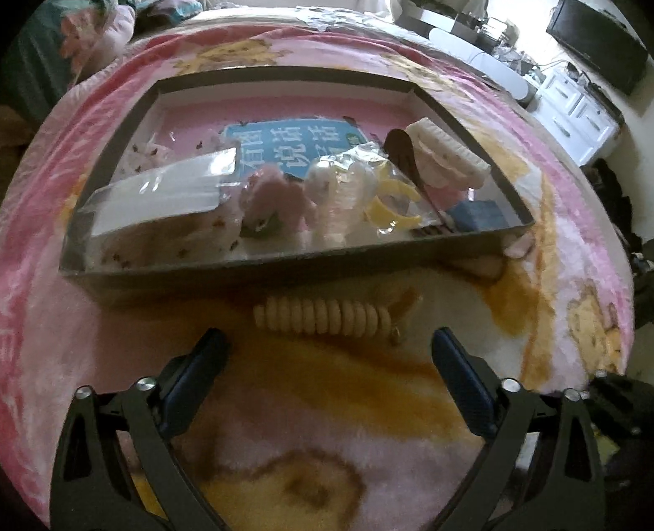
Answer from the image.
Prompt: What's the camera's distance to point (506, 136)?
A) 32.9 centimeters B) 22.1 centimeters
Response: A

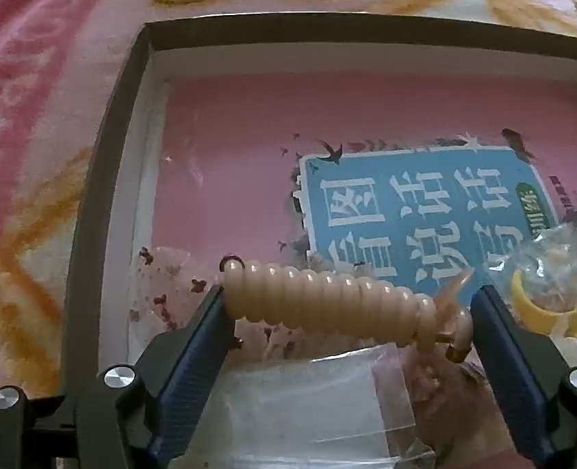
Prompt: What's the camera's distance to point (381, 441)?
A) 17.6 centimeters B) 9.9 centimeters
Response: B

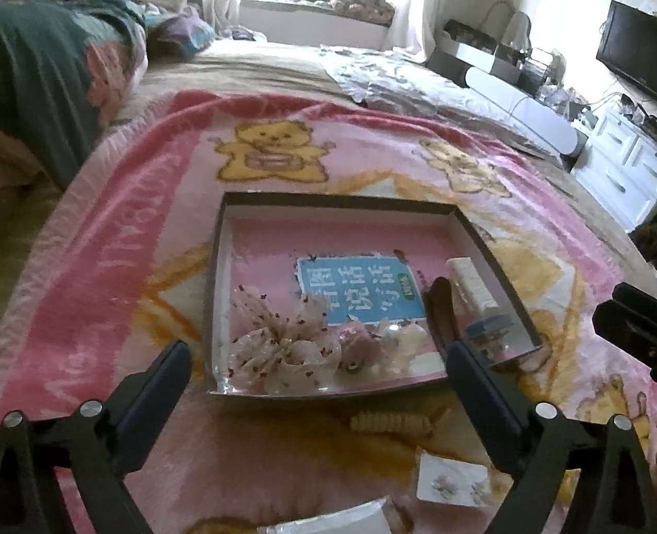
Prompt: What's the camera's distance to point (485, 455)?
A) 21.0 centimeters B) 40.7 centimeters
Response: A

